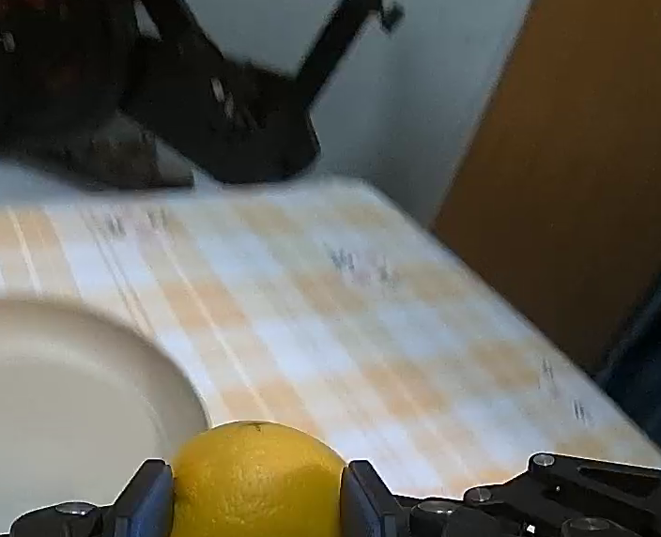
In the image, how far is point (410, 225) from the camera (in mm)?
685

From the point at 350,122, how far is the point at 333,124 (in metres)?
0.038

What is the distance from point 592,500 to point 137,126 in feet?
4.709

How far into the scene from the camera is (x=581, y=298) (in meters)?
0.942

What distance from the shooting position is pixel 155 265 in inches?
19.48

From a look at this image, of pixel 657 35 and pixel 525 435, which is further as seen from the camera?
pixel 657 35

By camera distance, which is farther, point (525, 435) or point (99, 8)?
point (99, 8)

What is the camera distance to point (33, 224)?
19.20 inches

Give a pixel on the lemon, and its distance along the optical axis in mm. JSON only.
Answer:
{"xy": [260, 522], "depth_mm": 146}

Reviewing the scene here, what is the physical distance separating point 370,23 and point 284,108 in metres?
0.329

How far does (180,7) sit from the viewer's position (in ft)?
3.969

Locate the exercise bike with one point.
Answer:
(176, 34)

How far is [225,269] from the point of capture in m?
0.516

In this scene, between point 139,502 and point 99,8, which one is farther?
point 99,8

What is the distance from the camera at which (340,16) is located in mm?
1148

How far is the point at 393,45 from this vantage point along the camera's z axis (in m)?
1.429

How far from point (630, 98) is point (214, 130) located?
79.0cm

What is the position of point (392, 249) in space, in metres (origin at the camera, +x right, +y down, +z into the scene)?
(0.056, -0.017, 0.625)

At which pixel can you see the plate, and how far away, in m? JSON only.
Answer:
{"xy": [7, 400], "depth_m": 0.340}

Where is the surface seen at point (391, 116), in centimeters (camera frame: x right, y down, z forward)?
(13.5, -32.9, 150.5)
